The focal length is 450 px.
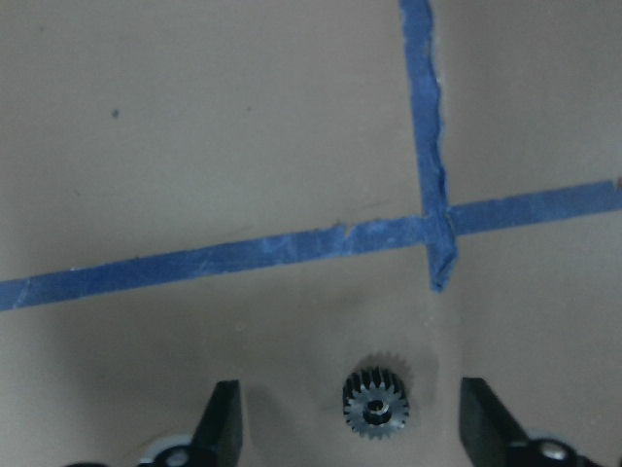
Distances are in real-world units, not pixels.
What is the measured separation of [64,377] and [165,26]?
123 mm

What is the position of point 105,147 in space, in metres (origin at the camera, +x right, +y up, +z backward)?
(-0.065, 0.027, -0.141)

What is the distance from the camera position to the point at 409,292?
0.15 m

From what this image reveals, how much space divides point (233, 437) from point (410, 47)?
5.01 inches

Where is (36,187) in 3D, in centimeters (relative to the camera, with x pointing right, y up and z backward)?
(-8.8, 1.5, -14.4)

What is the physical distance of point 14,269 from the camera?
15.0cm

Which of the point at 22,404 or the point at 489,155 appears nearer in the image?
the point at 489,155

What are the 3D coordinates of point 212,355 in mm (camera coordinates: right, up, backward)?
(-35, -42, -156)

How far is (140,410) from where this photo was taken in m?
0.16

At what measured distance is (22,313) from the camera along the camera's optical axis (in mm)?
153

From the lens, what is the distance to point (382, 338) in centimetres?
15.4

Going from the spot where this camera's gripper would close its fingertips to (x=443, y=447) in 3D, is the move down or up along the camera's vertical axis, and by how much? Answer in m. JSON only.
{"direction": "down", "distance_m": 0.019}

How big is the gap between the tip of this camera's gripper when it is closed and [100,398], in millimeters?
88

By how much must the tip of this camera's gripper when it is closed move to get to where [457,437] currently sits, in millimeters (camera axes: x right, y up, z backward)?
(39, -15, -2)

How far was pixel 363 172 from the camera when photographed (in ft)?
0.46

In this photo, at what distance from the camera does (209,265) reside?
149 mm

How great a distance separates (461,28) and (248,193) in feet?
0.26

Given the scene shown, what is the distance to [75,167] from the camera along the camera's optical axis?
0.14 metres

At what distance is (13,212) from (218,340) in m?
0.08

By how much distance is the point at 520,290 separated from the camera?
0.491ft

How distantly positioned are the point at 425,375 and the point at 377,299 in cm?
3.3

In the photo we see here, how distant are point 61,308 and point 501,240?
0.15 m

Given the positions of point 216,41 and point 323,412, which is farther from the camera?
point 323,412

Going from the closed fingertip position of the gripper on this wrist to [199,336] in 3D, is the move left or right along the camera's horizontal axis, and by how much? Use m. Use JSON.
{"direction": "left", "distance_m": 0.051}
